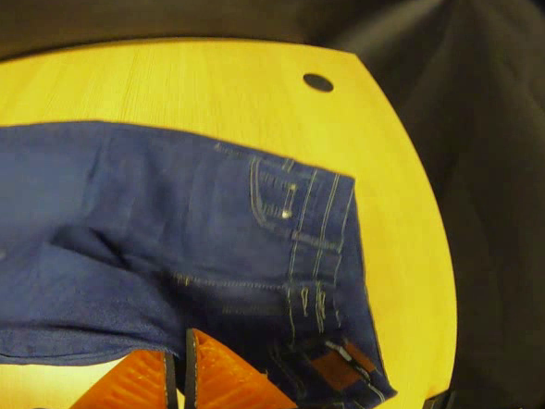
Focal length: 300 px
Question: Tell me how far into the scene the waist @ (316, 278) sits, measured from the camera.
Answer: About 31.0cm

Question: How much larger is the depth of the point at (120, 160) than that of the point at (47, 383)?
Answer: About 14.0cm

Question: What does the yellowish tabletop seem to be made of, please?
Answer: The tabletop seems to be made of wood or a wood-look material.

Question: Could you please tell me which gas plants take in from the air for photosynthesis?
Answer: Plants take in carbon dioxide for photosynthesis.

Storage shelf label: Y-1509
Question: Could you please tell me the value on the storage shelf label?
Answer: The storage shelf label reads Y-1509.

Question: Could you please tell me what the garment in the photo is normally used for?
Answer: Being worn on the legs

Question: Determine the distance from the waist @ (316, 278) to the point at (120, 160).
Answer: About 27.2cm

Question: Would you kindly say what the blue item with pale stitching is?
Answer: A pair of jeans

Question: Depth to the point at (179, 162), please.
Answer: About 33.3cm

